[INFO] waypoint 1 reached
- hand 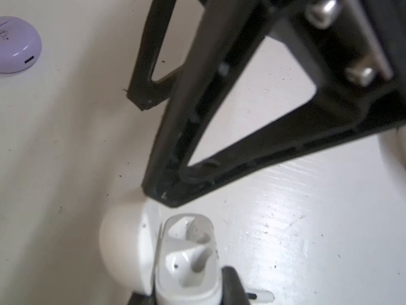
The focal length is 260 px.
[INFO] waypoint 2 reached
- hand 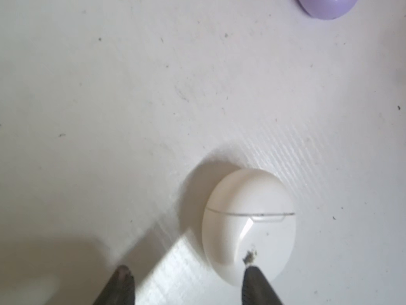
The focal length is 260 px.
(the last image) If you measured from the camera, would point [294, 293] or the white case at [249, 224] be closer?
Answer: The white case at [249, 224] sits closer.
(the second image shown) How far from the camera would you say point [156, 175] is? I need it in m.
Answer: Somewhere near 0.111m.
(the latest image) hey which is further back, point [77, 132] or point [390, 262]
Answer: Point [390, 262] sits farther back.
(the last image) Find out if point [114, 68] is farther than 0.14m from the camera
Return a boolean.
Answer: false
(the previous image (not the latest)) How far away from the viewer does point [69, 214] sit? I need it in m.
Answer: It's roughly 0.167m from the lens.
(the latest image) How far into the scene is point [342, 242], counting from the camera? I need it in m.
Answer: It's 0.181m away.
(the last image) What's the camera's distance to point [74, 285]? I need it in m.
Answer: Somewhere near 0.097m.
